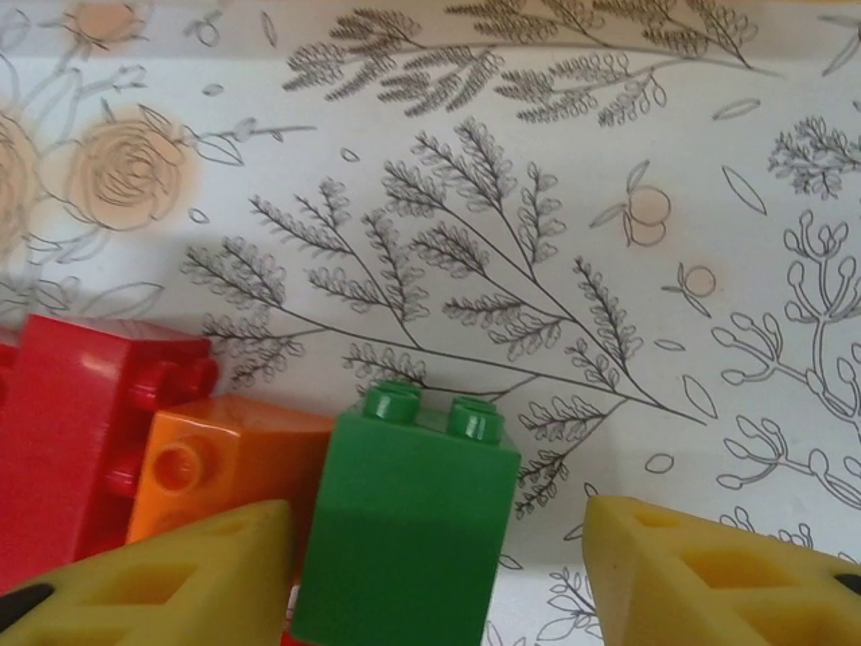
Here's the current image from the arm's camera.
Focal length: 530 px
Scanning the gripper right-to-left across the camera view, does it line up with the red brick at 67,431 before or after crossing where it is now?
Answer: after
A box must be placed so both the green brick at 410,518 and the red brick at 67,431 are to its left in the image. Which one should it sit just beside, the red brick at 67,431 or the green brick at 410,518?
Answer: the green brick
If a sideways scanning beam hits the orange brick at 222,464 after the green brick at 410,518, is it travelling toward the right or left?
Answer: left
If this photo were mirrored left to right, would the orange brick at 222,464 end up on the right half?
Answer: yes
